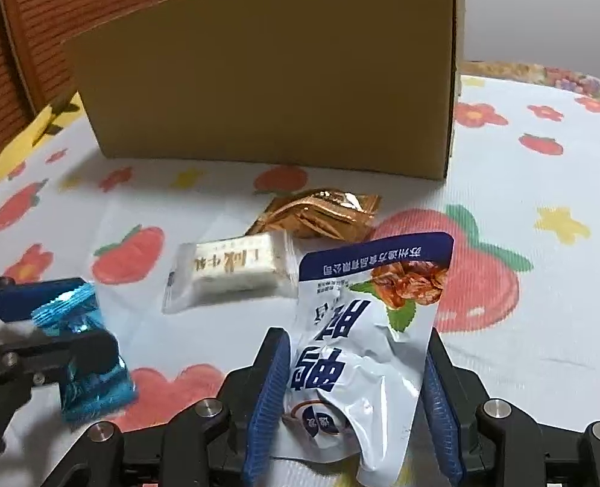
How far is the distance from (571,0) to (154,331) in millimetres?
2233

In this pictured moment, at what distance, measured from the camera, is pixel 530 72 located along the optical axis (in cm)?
100.2

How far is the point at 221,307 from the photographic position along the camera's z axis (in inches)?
6.33

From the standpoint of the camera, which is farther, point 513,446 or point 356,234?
point 356,234

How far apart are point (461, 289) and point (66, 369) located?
0.534ft

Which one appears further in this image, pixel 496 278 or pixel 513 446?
pixel 496 278

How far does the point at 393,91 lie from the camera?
17.6 cm

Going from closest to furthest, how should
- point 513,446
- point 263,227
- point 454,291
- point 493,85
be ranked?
point 513,446, point 454,291, point 263,227, point 493,85

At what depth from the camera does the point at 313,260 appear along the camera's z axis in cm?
15.1

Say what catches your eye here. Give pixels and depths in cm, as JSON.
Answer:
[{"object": "white-and-blue snack pouch", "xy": [367, 338], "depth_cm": 10.8}]

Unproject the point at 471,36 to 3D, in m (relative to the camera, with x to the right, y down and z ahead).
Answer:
(0.899, -1.146, 1.644)

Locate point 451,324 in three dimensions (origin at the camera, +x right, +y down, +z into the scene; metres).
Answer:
(0.058, 0.032, 0.133)

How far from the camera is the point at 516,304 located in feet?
0.436

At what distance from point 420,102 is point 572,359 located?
141 millimetres

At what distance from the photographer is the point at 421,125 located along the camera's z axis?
0.182 m

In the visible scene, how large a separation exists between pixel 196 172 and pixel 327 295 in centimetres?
16.3

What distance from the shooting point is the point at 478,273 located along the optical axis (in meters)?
0.149

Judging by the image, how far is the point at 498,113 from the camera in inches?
10.30
